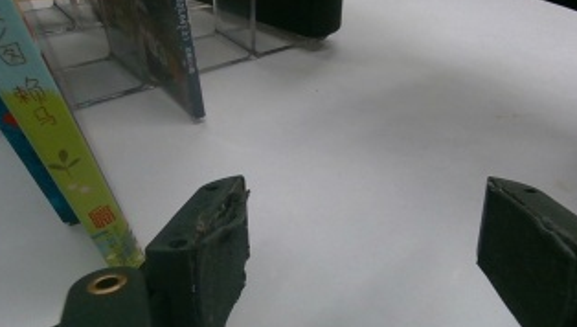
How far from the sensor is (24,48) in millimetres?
82

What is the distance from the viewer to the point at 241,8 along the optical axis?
0.935 feet

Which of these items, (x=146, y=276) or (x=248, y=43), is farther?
(x=248, y=43)

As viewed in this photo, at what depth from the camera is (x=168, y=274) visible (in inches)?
2.61

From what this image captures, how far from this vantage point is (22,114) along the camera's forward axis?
0.288 feet

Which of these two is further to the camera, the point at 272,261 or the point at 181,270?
the point at 272,261

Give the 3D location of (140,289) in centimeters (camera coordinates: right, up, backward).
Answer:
(-2.2, -1.9, -6.2)

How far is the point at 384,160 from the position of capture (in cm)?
20.2

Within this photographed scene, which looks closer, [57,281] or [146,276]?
[146,276]

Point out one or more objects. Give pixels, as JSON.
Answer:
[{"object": "clear acrylic rack", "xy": [101, 67]}]

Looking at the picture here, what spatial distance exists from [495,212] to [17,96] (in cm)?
10.5

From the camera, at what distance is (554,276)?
6.7 cm

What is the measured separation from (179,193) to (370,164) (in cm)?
9.2

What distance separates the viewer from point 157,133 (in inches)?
8.35

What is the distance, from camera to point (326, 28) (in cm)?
29.1

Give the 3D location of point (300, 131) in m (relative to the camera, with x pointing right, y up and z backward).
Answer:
(0.007, 0.017, -0.219)

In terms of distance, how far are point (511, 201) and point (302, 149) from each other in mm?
132

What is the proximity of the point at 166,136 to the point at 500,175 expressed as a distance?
0.565 feet
